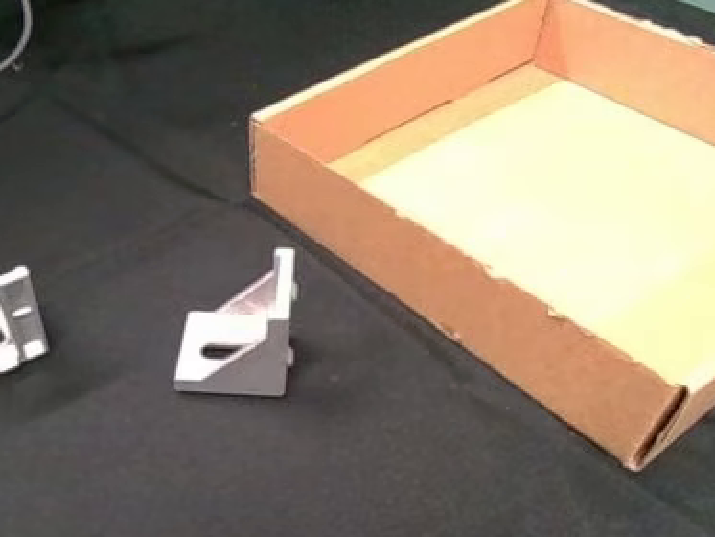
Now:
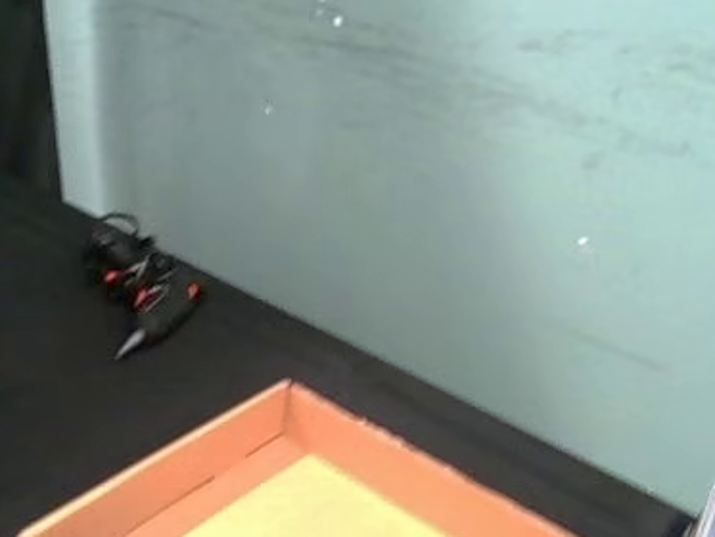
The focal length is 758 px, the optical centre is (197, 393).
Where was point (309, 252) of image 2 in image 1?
out of view
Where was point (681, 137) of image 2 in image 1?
out of view
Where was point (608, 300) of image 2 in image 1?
out of view
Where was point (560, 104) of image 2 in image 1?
out of view
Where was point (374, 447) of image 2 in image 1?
[661, 53]
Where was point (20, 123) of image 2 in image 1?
out of view
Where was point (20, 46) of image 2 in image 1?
out of view
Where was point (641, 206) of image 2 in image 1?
out of view
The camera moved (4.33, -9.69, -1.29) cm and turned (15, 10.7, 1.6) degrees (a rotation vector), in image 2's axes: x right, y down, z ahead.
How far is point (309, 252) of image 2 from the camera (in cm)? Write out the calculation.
In image 1: out of view, so can't triangulate
Depth: about 94.3 cm
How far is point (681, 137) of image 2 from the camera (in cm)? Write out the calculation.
In image 1: out of view, so can't triangulate
Depth: about 61.1 cm
